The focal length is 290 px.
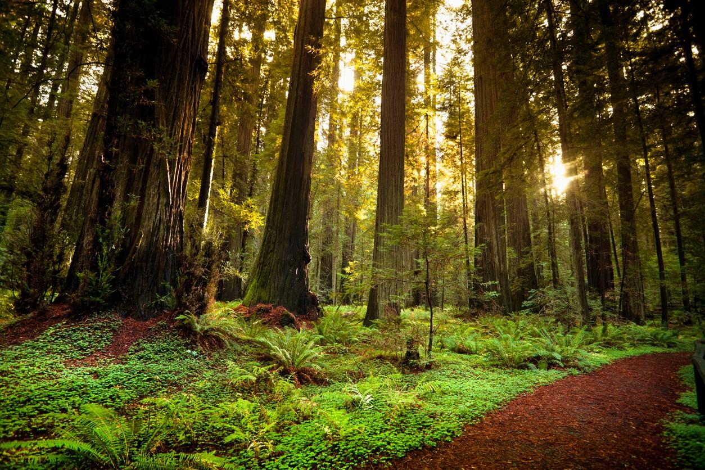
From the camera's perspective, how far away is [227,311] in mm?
6371

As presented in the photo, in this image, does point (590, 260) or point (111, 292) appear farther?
point (590, 260)

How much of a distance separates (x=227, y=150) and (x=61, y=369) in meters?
8.76

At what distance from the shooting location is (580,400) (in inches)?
153

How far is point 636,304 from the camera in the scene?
10.5m

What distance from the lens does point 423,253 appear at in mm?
5211

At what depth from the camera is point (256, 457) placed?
7.87 ft

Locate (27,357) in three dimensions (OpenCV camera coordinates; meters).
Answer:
(-3.55, 1.34, 3.20)

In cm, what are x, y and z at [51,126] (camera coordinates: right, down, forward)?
(-1078, -387, 1048)

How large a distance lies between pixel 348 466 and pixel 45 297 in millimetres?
4938

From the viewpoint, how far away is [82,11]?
11727mm

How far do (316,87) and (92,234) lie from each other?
21.7 feet

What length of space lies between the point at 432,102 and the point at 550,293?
11049mm

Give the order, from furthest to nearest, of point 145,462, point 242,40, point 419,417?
point 242,40, point 419,417, point 145,462

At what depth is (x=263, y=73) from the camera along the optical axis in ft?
47.3

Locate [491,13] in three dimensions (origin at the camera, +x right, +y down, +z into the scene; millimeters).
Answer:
(3957, -6306, 8328)

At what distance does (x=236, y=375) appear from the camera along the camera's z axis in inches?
154

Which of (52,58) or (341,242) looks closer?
(52,58)

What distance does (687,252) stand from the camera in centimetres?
875

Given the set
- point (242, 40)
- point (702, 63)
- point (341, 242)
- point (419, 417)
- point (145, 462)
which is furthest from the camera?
point (341, 242)

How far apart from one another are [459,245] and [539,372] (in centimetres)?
257

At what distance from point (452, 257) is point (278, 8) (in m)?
9.95

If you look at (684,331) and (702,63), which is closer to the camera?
(702,63)
